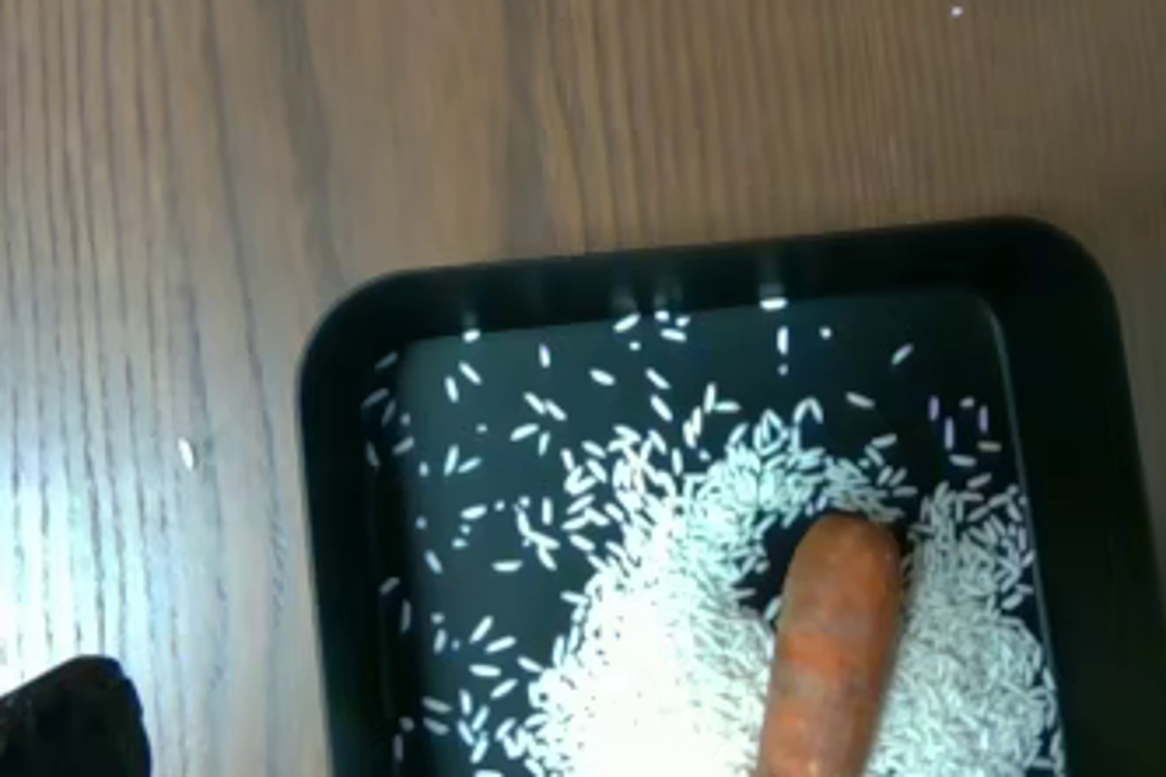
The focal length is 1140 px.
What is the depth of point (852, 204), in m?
0.305
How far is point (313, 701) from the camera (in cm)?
26.6
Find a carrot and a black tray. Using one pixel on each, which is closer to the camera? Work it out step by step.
Carrot: pixel (845, 572), depth ≈ 26.4 cm
Black tray: pixel (985, 288), depth ≈ 29.9 cm
Compare the depths: 26.4 < 29.9
Answer: carrot
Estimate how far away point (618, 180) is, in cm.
29.4
